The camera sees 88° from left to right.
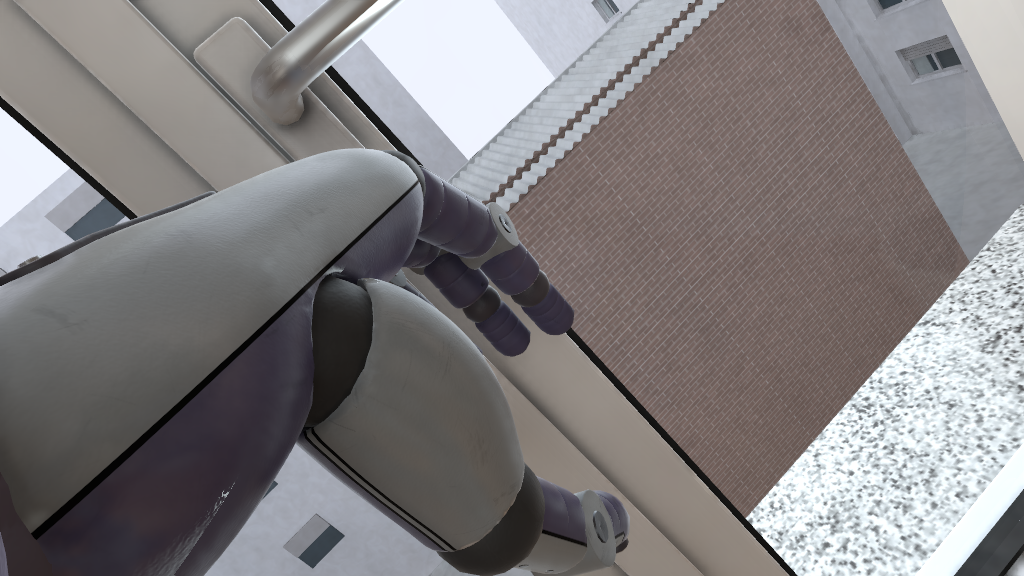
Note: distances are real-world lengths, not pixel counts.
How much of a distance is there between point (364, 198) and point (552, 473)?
9.39 inches

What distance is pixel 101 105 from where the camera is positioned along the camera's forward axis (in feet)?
0.754

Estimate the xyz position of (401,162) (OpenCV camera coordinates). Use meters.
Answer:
(-0.026, -0.030, 0.127)

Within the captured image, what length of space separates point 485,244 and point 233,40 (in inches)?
6.27

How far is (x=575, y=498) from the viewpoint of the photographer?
130mm

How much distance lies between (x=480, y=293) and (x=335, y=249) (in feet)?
0.378

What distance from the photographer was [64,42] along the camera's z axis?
0.216 meters

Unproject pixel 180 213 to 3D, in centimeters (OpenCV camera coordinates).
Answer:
(-4.8, -1.1, 7.7)

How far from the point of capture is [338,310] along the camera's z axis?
80 millimetres

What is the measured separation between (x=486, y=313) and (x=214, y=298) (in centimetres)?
14.3

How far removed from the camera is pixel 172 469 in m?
0.053

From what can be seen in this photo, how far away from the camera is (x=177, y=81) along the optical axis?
229mm

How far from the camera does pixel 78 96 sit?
0.227 meters

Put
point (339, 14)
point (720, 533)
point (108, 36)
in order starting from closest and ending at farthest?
point (339, 14) < point (108, 36) < point (720, 533)

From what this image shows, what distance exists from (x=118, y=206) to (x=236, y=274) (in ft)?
0.774

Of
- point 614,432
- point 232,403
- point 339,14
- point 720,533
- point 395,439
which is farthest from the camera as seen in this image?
point 720,533

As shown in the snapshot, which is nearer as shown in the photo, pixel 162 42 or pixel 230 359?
pixel 230 359

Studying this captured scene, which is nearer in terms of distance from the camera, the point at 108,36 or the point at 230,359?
the point at 230,359

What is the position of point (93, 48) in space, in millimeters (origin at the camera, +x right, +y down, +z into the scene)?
(-173, -99, 219)

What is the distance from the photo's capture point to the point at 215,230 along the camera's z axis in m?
0.072

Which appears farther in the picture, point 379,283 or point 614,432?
point 614,432

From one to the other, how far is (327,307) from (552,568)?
0.272 feet

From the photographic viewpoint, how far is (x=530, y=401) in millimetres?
301
